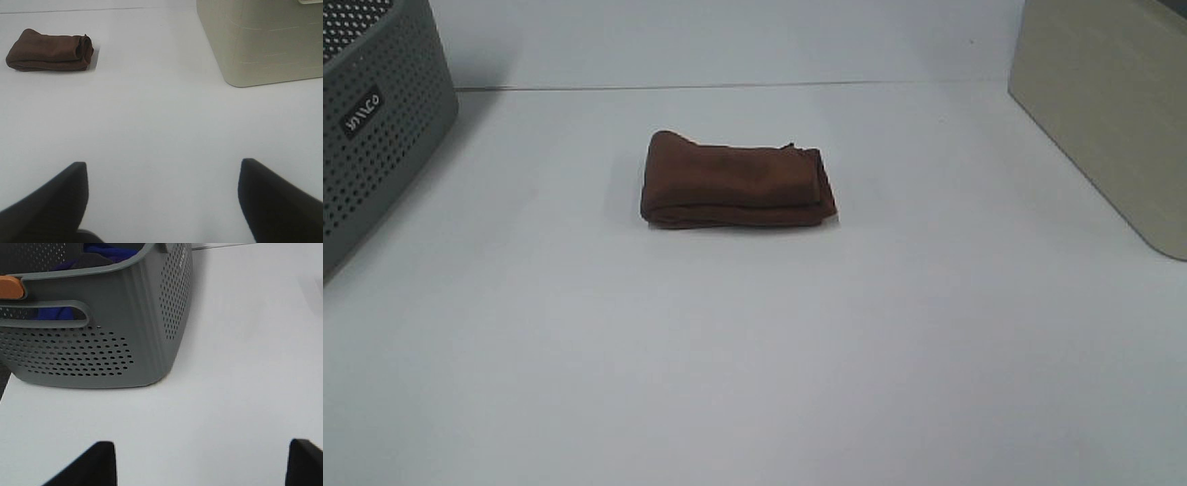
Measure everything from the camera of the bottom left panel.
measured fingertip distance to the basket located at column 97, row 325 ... 0.290m.
